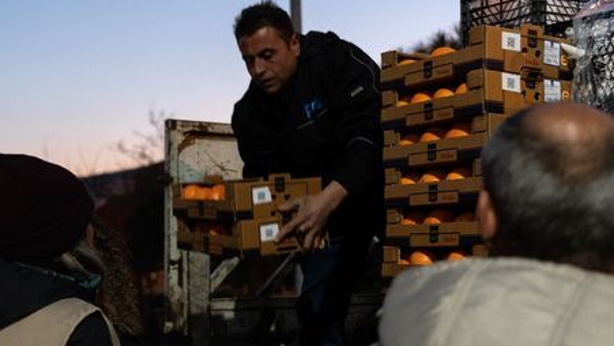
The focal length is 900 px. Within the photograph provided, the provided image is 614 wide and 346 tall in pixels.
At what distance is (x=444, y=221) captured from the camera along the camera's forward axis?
4.49 metres

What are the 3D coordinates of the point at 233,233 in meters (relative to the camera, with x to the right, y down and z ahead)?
(-0.38, 0.31, 4.68)

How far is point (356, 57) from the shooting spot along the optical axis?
16.7 ft

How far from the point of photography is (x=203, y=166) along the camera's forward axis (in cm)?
695

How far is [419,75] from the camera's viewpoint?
15.0 ft

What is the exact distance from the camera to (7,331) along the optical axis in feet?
8.13

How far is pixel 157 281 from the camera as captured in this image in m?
20.9

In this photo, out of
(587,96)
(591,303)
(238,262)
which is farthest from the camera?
(238,262)

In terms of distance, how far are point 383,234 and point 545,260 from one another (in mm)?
3889

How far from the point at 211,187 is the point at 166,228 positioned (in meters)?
1.50

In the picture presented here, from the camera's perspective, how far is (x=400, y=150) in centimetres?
463

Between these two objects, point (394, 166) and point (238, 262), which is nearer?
point (394, 166)

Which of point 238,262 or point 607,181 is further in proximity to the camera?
point 238,262

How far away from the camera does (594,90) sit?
172 inches

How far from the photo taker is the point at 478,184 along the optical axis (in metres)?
4.26

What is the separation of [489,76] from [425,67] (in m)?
0.42

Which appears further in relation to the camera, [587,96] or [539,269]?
[587,96]

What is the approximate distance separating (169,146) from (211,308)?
1.28 m

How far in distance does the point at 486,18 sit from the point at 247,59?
4.64 feet

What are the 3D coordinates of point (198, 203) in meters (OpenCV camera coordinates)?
(-0.63, 0.18, 5.19)

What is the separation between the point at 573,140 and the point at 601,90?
3.06 meters

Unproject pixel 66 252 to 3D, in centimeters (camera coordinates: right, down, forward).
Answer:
(-73, 24, 273)

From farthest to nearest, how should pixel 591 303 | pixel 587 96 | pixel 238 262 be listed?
1. pixel 238 262
2. pixel 587 96
3. pixel 591 303
